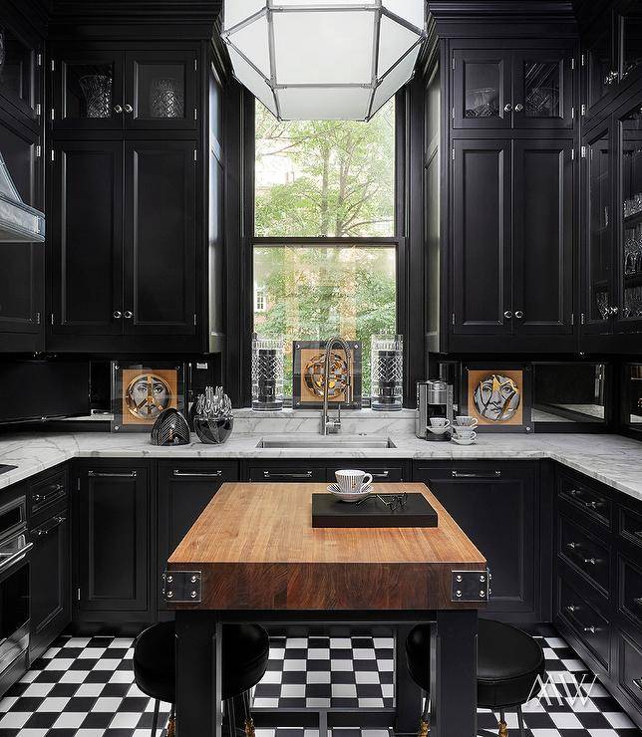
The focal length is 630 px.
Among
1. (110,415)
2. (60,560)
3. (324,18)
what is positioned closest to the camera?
(324,18)

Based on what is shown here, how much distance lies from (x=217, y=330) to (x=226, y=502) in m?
1.67

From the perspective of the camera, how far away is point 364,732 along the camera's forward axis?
240 centimetres

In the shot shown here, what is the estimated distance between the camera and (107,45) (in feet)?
11.2

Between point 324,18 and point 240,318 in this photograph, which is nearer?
point 324,18

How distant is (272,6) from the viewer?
5.22ft

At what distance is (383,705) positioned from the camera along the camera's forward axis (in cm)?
256

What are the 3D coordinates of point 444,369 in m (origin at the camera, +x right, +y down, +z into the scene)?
(0.77, 0.01, 3.91)

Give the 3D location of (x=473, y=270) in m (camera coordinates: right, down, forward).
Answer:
(0.84, -0.54, 3.46)

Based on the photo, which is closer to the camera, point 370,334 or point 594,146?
point 594,146

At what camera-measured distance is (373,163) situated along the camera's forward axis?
13.2 feet

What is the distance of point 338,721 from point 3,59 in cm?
326

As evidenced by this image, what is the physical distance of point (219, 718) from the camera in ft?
5.23

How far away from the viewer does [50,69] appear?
342 cm

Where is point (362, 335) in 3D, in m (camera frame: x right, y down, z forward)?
(0.26, -0.21, 4.00)

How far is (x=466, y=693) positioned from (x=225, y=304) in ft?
9.32

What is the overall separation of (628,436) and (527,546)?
951 millimetres

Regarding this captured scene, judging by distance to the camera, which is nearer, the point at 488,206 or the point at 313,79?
the point at 313,79

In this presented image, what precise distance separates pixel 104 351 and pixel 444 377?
6.68 feet

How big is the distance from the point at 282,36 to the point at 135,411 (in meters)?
2.63

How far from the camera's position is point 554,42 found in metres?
3.42

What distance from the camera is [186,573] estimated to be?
154 cm

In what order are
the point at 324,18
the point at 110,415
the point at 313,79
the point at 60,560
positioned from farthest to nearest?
the point at 110,415 > the point at 60,560 > the point at 313,79 > the point at 324,18
